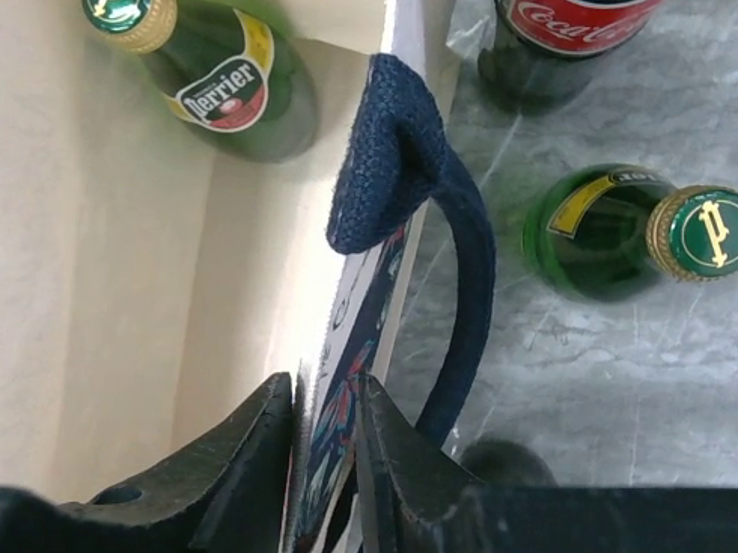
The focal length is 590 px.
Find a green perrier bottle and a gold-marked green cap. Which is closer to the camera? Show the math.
Green perrier bottle: pixel (232, 79), depth ~ 24.8 cm
Gold-marked green cap: pixel (704, 229), depth ~ 16.7 cm
Compare the depths: 16.7 < 24.8
Closer: gold-marked green cap
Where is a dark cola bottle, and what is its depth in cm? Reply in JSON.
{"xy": [567, 11], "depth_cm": 19.3}
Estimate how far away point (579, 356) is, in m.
0.358
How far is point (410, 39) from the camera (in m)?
0.128
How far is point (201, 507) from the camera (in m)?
0.071
